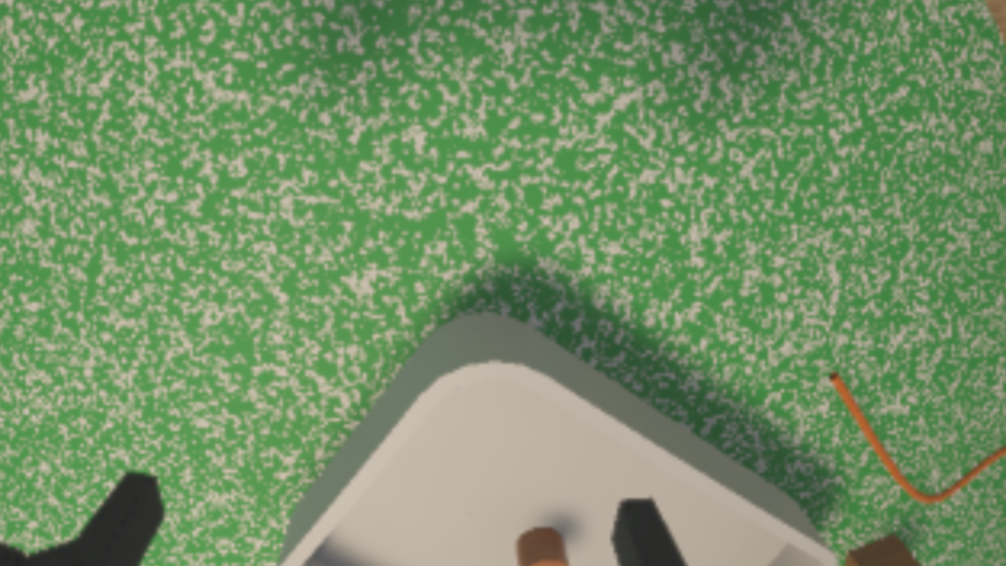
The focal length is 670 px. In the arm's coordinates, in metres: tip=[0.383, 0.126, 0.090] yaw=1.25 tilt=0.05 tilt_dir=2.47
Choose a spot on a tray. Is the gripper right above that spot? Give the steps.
Tray: pixel (499, 483)
Where the gripper would land: (406, 297)
Gap right in the picture ≈ 0.043 m
Gap up in the picture ≈ -0.089 m
Picture right, in the arm's axes = (cos(yaw), sin(yaw)) = (cos(1.25), sin(1.25)) = (0.315, 0.949)
Picture up, in the arm's axes = (-sin(yaw), cos(yaw)) = (-0.949, 0.315)
Move = gap right * picture right + gap up * picture up = 0.043 * (0.315, 0.949) + (-0.089) * (-0.949, 0.315) = (0.098, 0.013) m
Target = tip + move = (0.383, 0.126) + (0.098, 0.013) = (0.481, 0.139) m
Distance to move = sqrt(0.098^2 + 0.013^2) = 0.099 m
Lined up (within 0.02 m)? 0.099 >= 0.02, so no
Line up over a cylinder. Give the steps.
Cylinder: pixel (541, 561)
Where the gripper would land: (406, 297)
Gap right in the picture ≈ 0.063 m
Gap up in the picture ≈ -0.116 m
Picture right, in the arm's axes = (cos(yaw), sin(yaw)) = (cos(1.25), sin(1.25)) = (0.315, 0.949)
Picture up, in the arm's axes = (-sin(yaw), cos(yaw)) = (-0.949, 0.315)
Move = gap right * picture right + gap up * picture up = 0.063 * (0.315, 0.949) + (-0.116) * (-0.949, 0.315) = (0.130, 0.023) m
Target = tip + move = (0.383, 0.126) + (0.130, 0.023) = (0.513, 0.149) m
Distance to move = sqrt(0.130^2 + 0.023^2) = 0.132 m
Lined up before moving (within 0.02 m)? 0.132 >= 0.02, so no
